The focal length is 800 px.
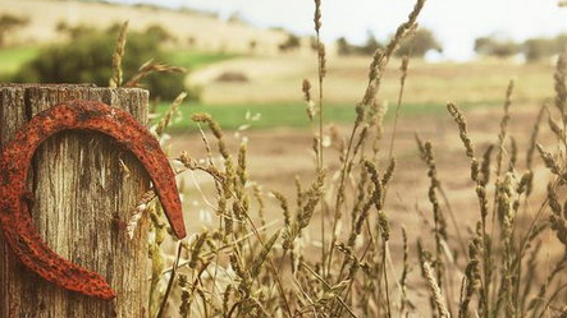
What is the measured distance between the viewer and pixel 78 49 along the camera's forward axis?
2707cm

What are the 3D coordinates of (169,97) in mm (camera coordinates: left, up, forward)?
(3735, 2015, 26201)

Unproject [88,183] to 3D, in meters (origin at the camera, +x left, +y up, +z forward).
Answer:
(0.43, -0.05, 1.79)

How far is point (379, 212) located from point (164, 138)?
95 centimetres

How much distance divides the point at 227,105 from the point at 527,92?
9595 millimetres

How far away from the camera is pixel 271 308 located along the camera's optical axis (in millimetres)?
2832

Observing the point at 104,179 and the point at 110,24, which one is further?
the point at 110,24

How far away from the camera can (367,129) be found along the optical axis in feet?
7.46

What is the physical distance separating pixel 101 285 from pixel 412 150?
39.7 feet

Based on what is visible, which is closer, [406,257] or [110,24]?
[406,257]

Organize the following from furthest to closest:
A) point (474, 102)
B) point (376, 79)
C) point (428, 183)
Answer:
point (474, 102) → point (428, 183) → point (376, 79)

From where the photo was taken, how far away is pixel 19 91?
68.5 inches

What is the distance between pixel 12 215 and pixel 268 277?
4.29 feet

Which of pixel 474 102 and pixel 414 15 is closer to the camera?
pixel 414 15

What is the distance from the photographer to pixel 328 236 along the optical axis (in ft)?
18.1

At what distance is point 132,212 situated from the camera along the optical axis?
1.82m

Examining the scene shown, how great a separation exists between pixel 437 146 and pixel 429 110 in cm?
700

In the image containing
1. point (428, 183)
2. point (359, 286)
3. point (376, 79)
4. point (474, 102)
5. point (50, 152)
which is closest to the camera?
point (50, 152)

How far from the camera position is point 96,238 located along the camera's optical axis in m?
1.81

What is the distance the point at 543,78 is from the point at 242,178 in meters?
18.3

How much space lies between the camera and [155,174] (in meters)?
1.81

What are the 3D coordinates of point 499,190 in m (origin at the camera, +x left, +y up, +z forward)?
(-0.59, -0.09, 2.17)

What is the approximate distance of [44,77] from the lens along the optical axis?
28.1 metres
